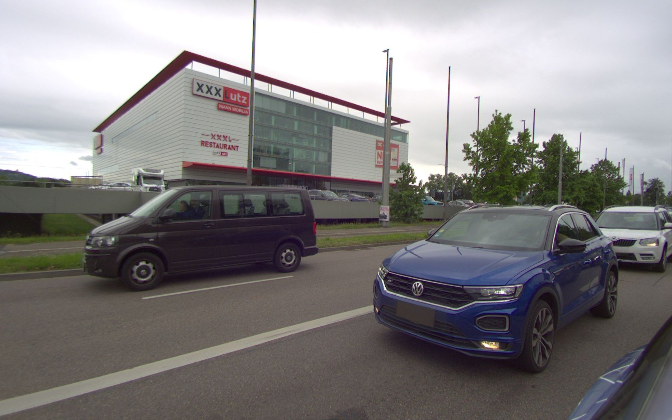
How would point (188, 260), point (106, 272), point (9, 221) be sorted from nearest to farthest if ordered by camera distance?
point (106, 272) < point (188, 260) < point (9, 221)

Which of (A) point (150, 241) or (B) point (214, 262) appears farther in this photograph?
(B) point (214, 262)

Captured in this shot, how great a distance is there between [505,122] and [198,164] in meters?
52.9

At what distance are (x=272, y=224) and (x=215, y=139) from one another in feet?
233

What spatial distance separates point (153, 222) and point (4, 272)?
141 inches

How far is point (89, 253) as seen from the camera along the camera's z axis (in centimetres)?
604

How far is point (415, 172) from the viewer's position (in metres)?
24.7

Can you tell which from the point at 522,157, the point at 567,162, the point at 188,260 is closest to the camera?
the point at 188,260

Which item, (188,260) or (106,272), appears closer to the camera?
(106,272)

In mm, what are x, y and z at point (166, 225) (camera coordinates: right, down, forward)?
(-3088, 344, 6494)

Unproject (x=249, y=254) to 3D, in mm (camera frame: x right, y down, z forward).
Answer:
(-1760, 1002, 7467)

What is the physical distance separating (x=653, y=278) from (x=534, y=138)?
33.1 meters

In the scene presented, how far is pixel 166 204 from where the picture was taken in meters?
6.53

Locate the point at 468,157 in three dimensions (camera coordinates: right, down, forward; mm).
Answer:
(13370, -4592, 34015)

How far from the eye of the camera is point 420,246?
416 centimetres

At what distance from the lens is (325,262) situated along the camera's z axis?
928 centimetres

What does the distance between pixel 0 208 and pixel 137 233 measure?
658 inches

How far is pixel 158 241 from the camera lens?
6411mm

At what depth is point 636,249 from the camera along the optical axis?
8400 millimetres

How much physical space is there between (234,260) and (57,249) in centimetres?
610

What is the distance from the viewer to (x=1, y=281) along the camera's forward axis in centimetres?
679

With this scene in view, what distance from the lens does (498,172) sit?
32164 millimetres

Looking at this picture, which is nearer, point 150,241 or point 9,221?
point 150,241
